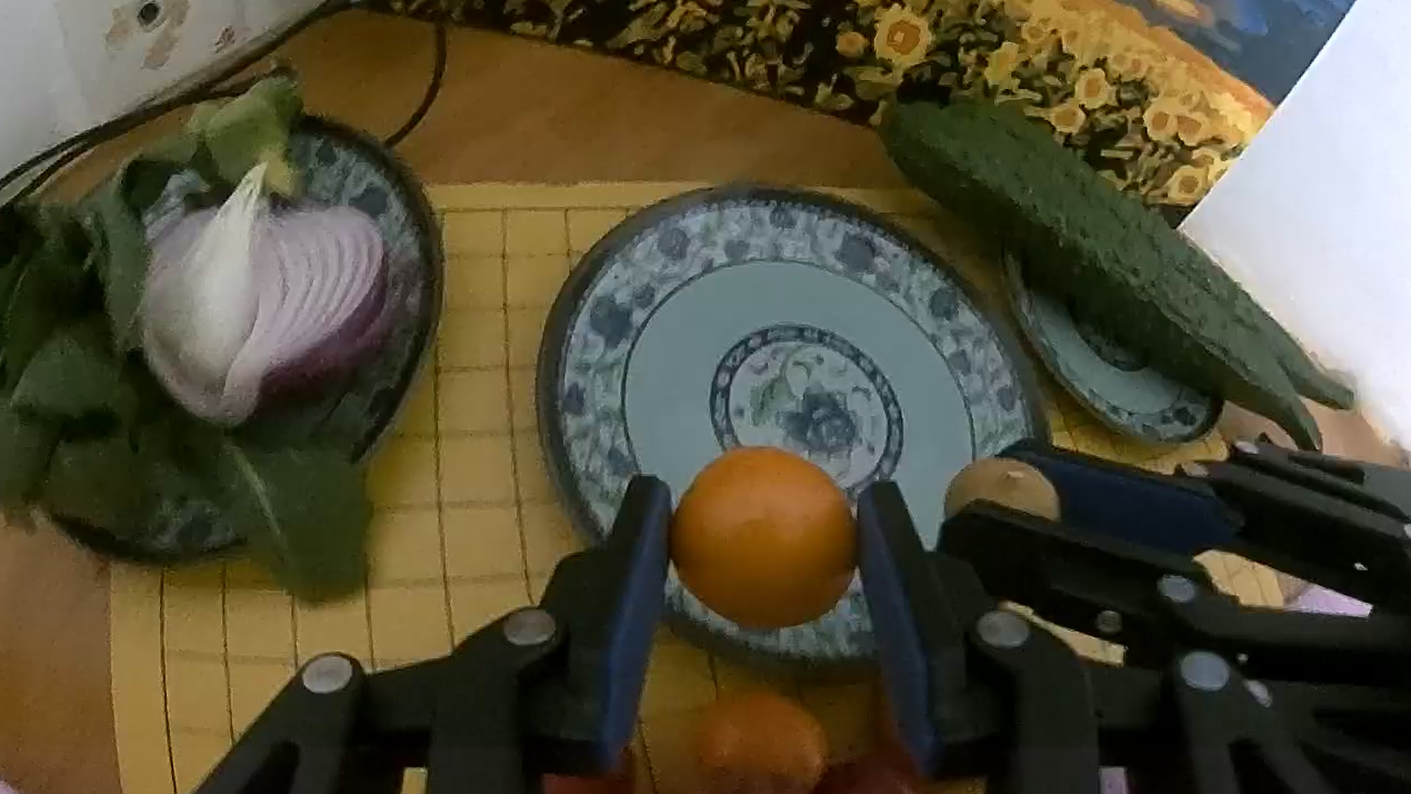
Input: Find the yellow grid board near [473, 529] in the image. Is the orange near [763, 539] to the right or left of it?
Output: Right
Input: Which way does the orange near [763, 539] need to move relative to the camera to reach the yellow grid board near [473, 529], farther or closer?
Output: Farther
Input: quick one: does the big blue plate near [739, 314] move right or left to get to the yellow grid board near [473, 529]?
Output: Left
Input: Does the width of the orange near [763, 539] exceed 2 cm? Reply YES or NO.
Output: YES
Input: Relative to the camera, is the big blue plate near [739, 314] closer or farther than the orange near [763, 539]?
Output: Farther
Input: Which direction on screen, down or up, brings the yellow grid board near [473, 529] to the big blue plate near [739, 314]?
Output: Up
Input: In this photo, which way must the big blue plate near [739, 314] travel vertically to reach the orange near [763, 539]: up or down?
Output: Down
